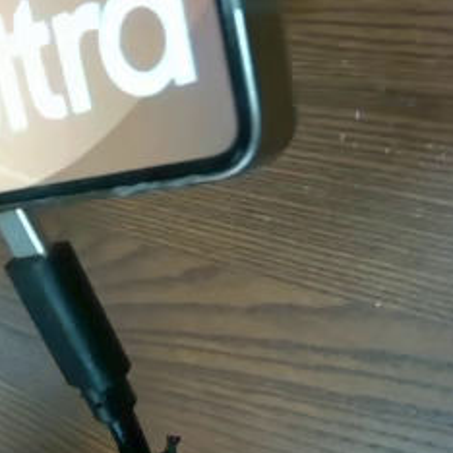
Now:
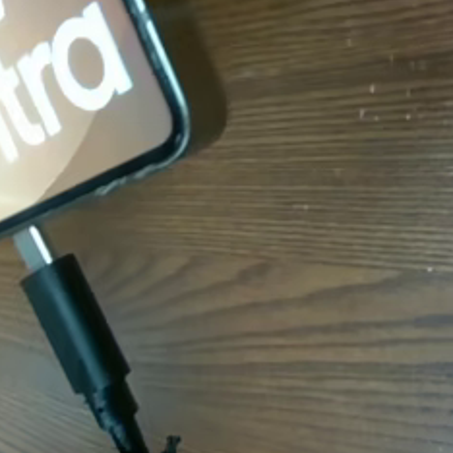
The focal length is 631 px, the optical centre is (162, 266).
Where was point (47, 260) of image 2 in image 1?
[38, 248]
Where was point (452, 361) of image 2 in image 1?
[380, 397]
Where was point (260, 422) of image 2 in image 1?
[179, 424]
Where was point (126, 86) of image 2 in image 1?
[189, 78]
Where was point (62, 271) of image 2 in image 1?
[56, 262]
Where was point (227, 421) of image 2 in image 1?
[145, 416]
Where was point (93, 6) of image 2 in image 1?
out of view
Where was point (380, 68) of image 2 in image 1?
[370, 96]
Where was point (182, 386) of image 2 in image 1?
hidden
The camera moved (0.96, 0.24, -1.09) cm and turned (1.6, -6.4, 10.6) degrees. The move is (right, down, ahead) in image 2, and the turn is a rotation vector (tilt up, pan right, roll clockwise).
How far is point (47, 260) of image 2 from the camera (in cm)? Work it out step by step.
In image 1: (38, 248)
Lens distortion: small
Without the rotation = (38, 248) rotated by (-1.6, 6.4, -10.6) degrees = (110, 282)
Shift in x = 110 - 47 = 63 px
Pixels from centre = 110 - 162 = -52 px
Depth = (focal length × move right - pixels from centre × move ahead) / shift = (631 × 0.96 - (-52) × (-1.09)) / 63 = (605.76 - 56.68) / 63 = 549.08 / 63 = 8.7 cm
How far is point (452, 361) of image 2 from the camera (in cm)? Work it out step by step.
In image 1: (380, 397)
Lens distortion: small
Without the rotation = (380, 397) rotated by (-1.6, 6.4, -10.6) degrees = (487, 371)
Shift in x = 487 - 452 = 35 px
Pixels from centre = 487 - 162 = 325 px
Depth = (focal length × move right - pixels from centre × move ahead) / shift = (631 × 0.96 - 325 × (-1.09)) / 35 = (605.76 - (-354.25)) / 35 = 960.01 / 35 = 27.4 cm
